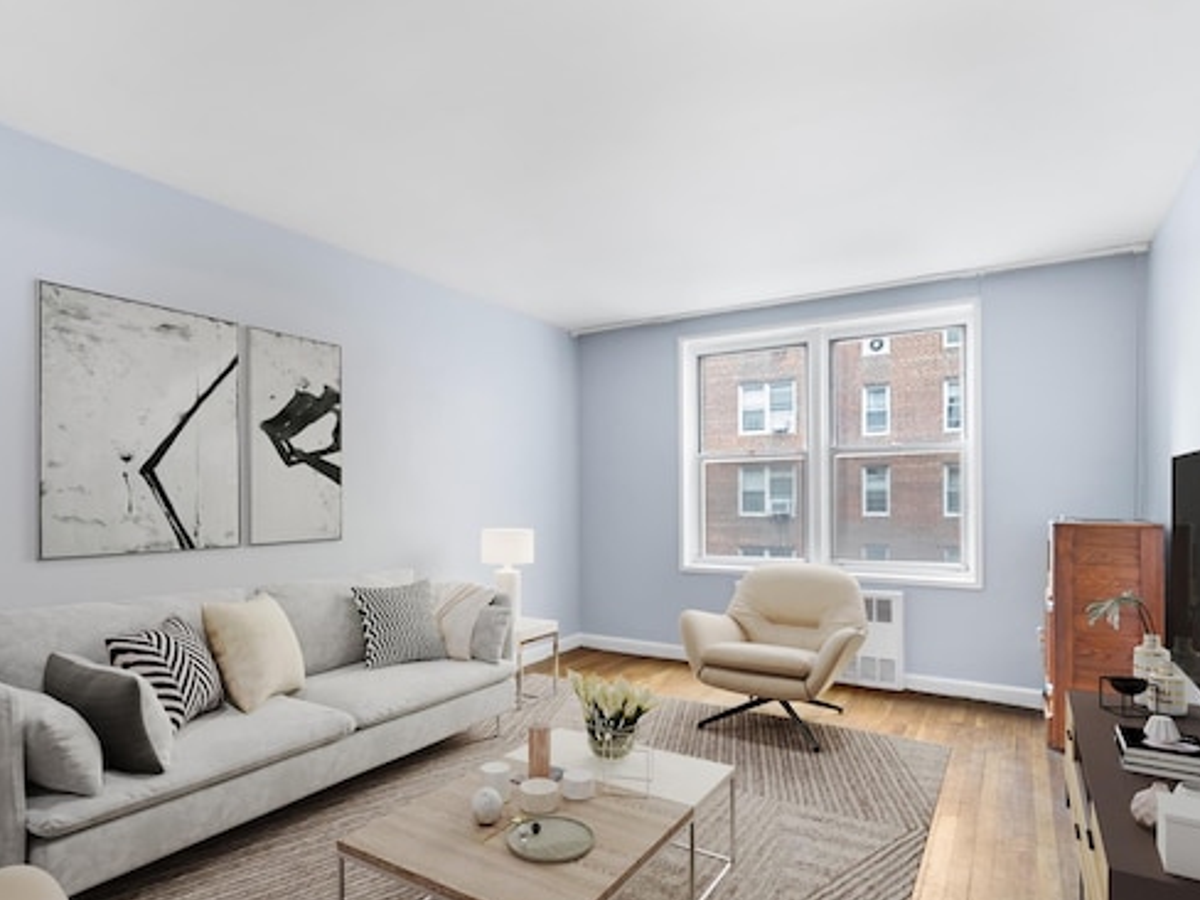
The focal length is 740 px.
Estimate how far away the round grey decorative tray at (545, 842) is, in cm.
196.2
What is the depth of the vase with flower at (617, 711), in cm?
249.4
